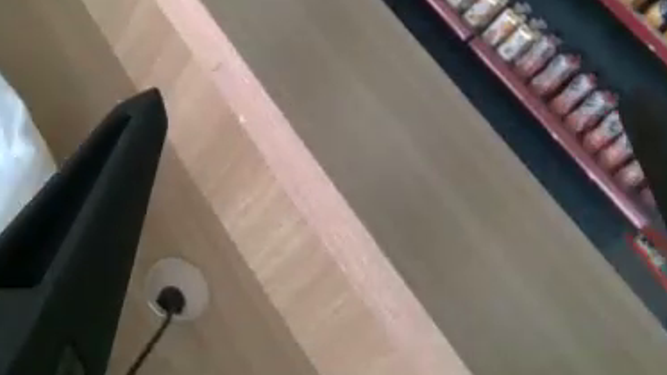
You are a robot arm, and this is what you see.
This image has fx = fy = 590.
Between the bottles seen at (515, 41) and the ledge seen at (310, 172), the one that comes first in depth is the ledge.
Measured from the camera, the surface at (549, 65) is 1845 mm away.
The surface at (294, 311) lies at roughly 507 mm from the camera.
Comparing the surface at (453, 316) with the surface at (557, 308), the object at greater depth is the surface at (557, 308).
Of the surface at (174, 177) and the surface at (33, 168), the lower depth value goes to the surface at (33, 168).
